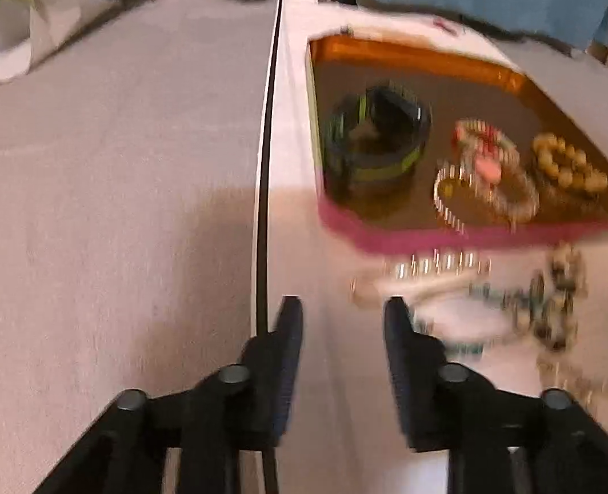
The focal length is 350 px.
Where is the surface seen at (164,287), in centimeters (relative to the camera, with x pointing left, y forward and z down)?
(6.4, 15.2, 1.9)

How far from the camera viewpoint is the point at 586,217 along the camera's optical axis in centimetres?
18.7

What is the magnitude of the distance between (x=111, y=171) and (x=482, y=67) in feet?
1.235

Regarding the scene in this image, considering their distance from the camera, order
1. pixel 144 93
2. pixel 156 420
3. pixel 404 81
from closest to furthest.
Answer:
pixel 156 420
pixel 144 93
pixel 404 81

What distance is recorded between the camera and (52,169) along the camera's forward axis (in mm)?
196

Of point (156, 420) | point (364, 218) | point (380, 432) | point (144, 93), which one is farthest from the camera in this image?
point (144, 93)

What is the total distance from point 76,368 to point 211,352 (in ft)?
0.211

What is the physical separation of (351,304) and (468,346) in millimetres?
56

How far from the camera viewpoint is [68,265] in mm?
153

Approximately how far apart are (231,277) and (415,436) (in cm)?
11.1

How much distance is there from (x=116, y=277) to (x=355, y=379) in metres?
0.117

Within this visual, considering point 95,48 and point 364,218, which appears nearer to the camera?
point 364,218

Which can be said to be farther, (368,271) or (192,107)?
(192,107)

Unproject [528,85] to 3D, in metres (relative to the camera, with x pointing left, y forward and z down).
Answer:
(-0.248, 0.302, -0.177)

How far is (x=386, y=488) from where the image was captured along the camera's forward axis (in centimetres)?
10.3

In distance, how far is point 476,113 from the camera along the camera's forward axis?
0.266 metres

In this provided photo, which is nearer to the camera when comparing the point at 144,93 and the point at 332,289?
the point at 332,289

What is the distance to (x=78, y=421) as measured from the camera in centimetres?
11.0

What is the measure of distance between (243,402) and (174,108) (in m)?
0.233

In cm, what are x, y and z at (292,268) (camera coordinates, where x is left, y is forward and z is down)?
(0.5, 16.1, 1.0)

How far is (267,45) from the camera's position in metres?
0.323

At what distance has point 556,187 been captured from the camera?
20.5 centimetres

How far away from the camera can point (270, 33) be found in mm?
346
